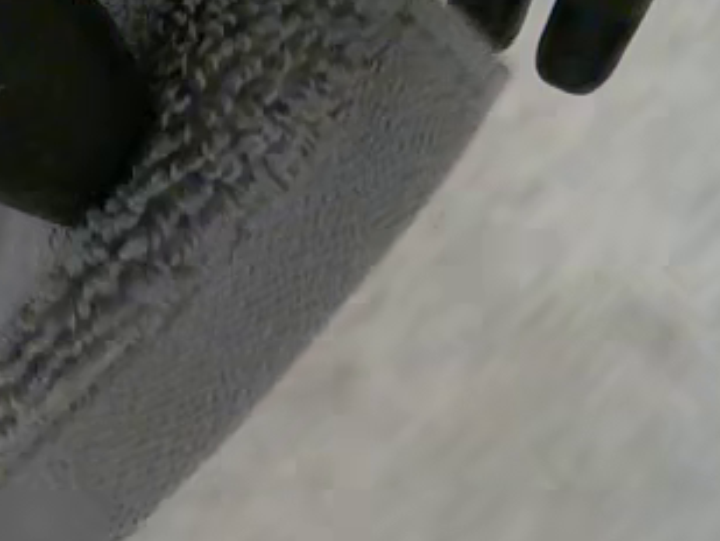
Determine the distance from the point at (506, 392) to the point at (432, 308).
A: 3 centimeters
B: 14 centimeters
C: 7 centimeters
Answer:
C
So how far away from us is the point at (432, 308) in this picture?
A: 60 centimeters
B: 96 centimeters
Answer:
A
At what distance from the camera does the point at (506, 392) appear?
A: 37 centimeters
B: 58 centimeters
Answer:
B
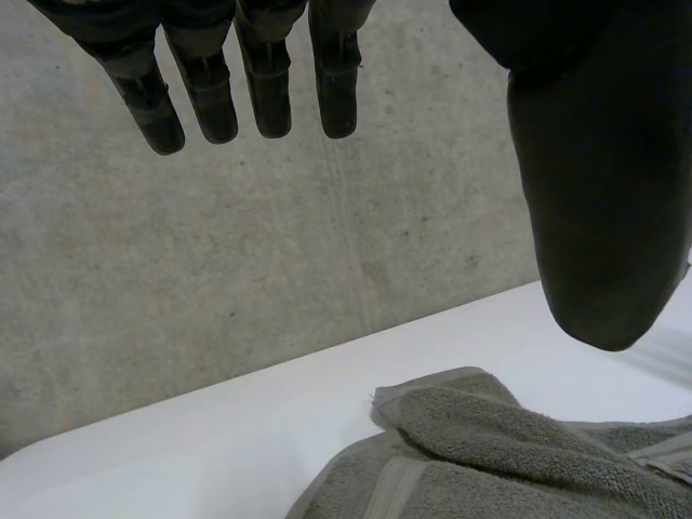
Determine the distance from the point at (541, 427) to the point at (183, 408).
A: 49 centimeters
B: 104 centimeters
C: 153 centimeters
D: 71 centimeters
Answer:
A
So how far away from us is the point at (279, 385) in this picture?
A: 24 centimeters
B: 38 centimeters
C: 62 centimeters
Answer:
C
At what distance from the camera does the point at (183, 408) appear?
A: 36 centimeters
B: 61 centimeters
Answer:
B
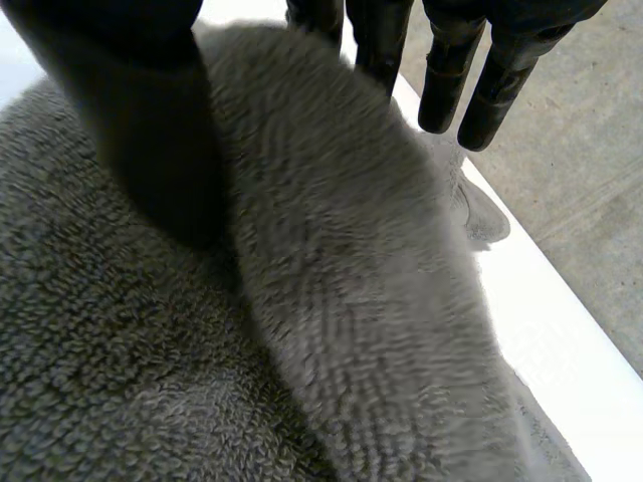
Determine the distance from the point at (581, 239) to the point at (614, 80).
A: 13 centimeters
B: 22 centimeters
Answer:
B
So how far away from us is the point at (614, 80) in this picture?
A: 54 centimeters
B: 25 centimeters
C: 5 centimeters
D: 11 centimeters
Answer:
A
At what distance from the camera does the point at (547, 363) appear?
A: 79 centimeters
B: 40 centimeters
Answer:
B
